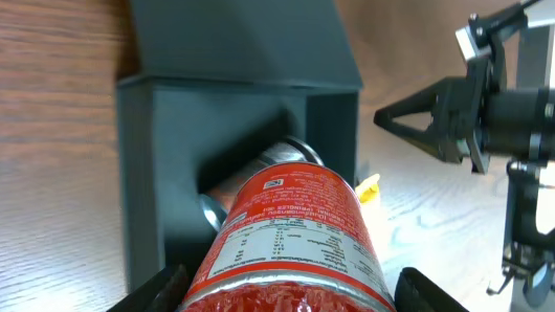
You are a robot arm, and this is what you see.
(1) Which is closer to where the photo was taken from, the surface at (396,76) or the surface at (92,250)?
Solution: The surface at (92,250)
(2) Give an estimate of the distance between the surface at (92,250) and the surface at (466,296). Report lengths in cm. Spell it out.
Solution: Seventy-eight centimetres
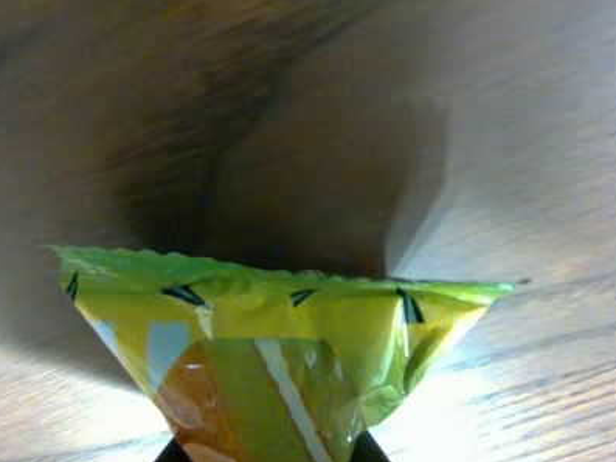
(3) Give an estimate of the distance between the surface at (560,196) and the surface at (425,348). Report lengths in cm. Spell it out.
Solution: Three centimetres
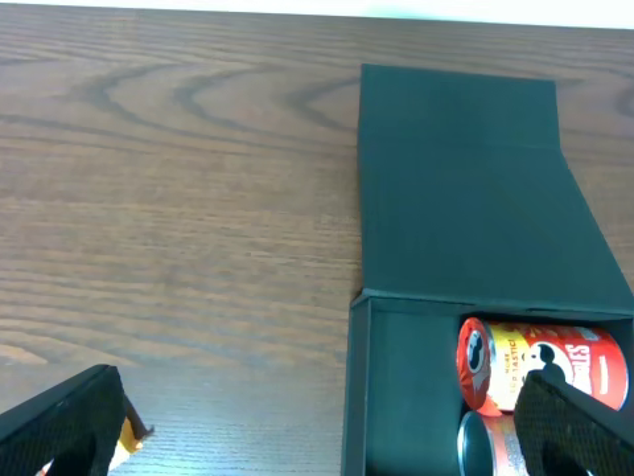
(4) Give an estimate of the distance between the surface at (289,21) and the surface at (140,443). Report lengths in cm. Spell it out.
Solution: Forty-two centimetres
